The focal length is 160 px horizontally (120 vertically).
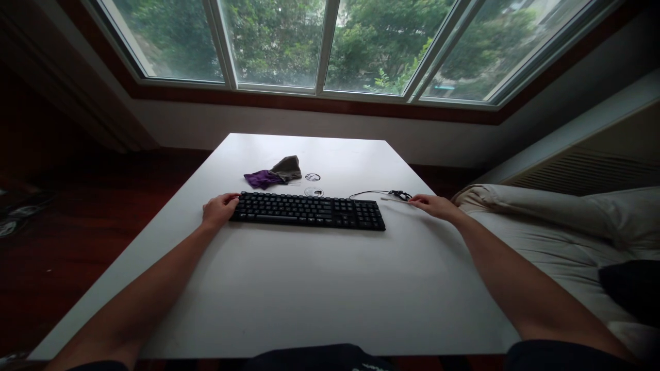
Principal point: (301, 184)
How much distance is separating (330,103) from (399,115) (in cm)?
63.8

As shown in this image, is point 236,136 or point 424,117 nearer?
point 236,136

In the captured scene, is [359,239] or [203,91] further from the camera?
[203,91]

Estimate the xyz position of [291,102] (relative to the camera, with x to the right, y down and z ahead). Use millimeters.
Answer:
(-79, -883, 1310)

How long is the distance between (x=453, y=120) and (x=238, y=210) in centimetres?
208.4

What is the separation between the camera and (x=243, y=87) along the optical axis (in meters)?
1.34

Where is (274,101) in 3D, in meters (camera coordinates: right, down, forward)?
(-0.214, -0.881, 1.289)

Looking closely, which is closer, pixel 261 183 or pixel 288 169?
pixel 261 183

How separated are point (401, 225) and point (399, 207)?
0.09 meters

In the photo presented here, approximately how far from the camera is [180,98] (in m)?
1.34

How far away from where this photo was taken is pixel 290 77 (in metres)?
5.88

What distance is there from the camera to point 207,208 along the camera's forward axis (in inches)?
17.00

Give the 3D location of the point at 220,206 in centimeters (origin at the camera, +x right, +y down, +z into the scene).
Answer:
(-21.3, 7.7, 42.3)

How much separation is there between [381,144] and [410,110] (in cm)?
85.1

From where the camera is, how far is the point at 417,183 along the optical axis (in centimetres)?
66.8

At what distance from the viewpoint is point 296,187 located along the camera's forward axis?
592mm

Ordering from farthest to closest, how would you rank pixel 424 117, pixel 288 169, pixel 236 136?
pixel 424 117 → pixel 236 136 → pixel 288 169

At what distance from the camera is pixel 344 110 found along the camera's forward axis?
1406mm

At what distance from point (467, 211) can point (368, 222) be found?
4.860 feet

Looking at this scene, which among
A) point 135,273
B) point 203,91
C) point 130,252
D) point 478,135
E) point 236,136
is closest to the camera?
point 135,273

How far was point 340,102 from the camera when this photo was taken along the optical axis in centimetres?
130.1

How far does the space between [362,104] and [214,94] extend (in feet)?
3.95

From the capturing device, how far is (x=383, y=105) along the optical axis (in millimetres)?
1300
